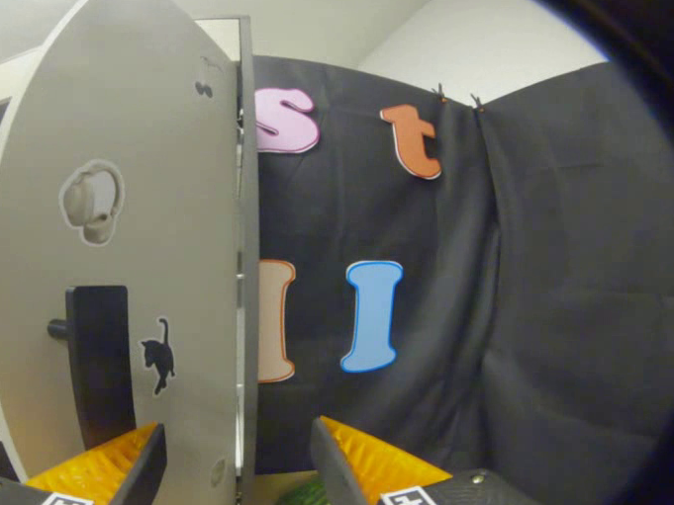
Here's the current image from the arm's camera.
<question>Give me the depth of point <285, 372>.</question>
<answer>Point <285, 372> sits about 0.690 metres away.</answer>
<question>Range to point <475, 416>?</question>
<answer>Maybe 0.867 metres.</answer>
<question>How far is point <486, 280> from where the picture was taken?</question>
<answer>Estimated at 0.931 metres.</answer>
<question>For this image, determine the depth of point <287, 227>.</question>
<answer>Depth: 0.718 metres.</answer>
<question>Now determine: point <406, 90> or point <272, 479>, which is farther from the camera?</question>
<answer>Point <406, 90> is further away.</answer>
